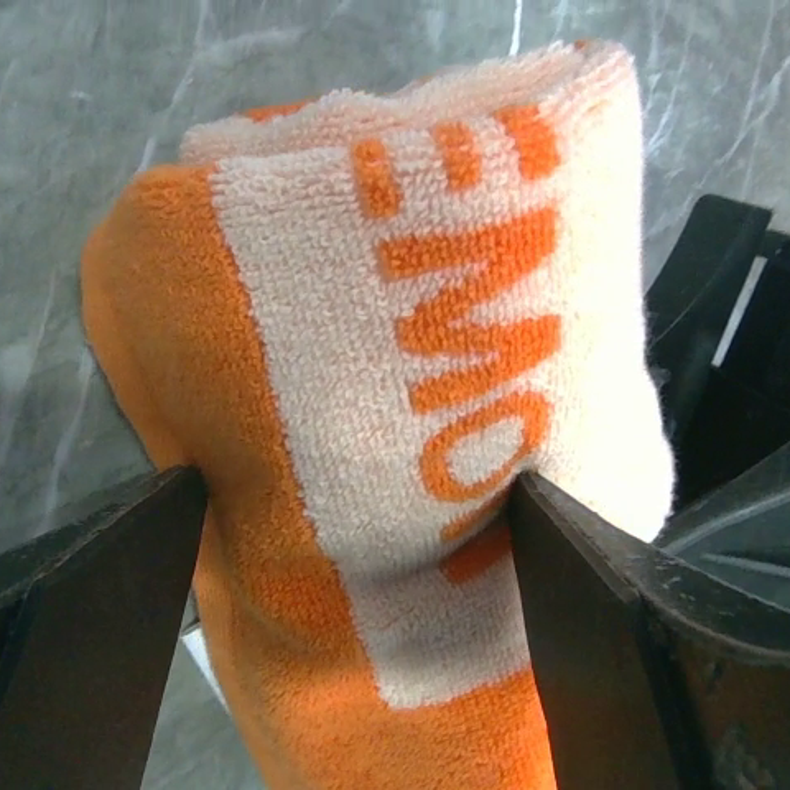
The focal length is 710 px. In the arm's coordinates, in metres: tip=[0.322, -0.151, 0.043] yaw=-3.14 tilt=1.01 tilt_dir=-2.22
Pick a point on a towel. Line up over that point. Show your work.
Towel: pixel (366, 313)
Spot straight below the gripper: (352, 482)
Error right in the picture ≈ -0.023 m
Error up in the picture ≈ 0.036 m
Picture right, in the arm's axes = (cos(yaw), sin(yaw)) = (cos(-3.14), sin(-3.14)) = (-1.000, -0.002)
Picture up, in the arm's axes = (-sin(yaw), cos(yaw)) = (0.002, -1.000)
Move = error right × picture right + error up × picture up = -0.023 × (-1.000, -0.002) + 0.036 × (0.002, -1.000) = (0.023, -0.036) m
Goal = tip + move = (0.322, -0.151) + (0.023, -0.036) = (0.345, -0.187) m
Distance to move = √(0.023² + (-0.036)²) = 0.043 m
Lined up before moving (within 0.02 m)? 0.043 ≥ 0.02, so no
